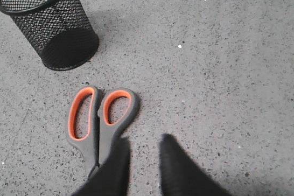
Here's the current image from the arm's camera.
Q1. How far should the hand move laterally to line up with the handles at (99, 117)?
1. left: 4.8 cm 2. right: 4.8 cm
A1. 1

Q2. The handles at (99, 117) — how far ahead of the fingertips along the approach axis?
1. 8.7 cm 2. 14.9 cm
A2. 2

